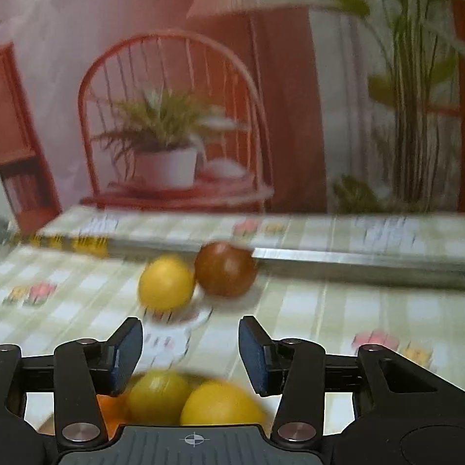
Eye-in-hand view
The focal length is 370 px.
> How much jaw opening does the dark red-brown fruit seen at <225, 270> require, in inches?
Roughly 2.6 inches
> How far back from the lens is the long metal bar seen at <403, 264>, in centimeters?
Roughly 34.0 centimeters
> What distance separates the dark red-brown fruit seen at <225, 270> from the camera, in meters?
Roughly 0.370 meters
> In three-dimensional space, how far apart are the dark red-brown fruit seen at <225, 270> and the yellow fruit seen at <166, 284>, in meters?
Roughly 0.061 meters
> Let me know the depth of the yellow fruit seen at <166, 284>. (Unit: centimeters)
Roughly 37.4 centimeters
